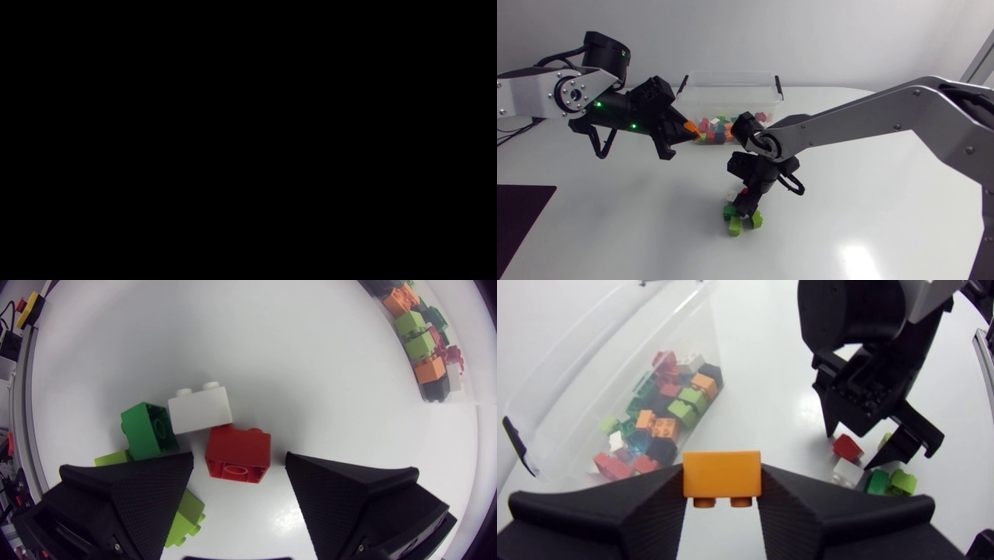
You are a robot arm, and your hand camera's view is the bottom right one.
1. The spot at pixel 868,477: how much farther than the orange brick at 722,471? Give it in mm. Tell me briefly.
By about 161 mm.
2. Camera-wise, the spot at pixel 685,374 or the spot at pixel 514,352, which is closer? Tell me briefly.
The spot at pixel 685,374 is the nearer one.
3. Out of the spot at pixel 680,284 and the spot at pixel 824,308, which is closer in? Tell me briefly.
The spot at pixel 824,308 is nearer the lens.
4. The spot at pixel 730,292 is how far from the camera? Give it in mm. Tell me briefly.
Close to 561 mm.
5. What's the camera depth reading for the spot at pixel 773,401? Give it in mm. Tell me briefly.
352 mm from the camera.
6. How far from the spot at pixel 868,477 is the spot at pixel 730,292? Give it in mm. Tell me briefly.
Approximately 529 mm.
